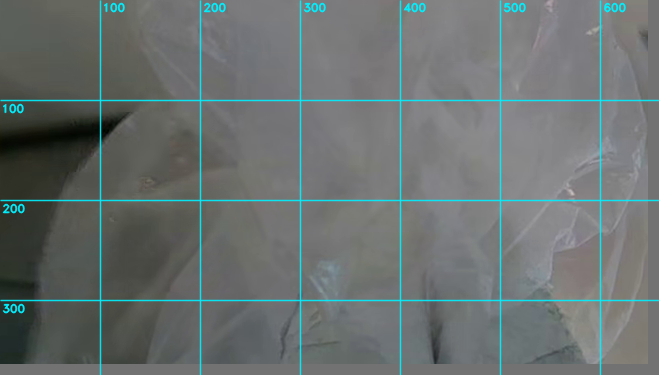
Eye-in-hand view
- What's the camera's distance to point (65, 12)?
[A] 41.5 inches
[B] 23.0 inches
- [B]
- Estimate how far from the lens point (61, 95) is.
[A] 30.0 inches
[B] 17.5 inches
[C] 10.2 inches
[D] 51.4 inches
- [A]
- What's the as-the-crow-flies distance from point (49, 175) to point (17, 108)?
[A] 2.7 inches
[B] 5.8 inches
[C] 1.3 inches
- [B]
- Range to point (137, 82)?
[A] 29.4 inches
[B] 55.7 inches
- [A]
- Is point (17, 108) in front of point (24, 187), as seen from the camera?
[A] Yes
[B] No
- [A]
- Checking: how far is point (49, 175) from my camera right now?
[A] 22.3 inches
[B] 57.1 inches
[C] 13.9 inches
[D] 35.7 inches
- [D]
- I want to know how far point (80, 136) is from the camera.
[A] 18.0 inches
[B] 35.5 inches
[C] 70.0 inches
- [B]
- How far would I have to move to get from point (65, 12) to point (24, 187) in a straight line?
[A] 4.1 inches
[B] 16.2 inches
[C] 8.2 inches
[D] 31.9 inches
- [B]
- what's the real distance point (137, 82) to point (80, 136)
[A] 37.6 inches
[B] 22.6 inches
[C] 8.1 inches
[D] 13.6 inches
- [C]
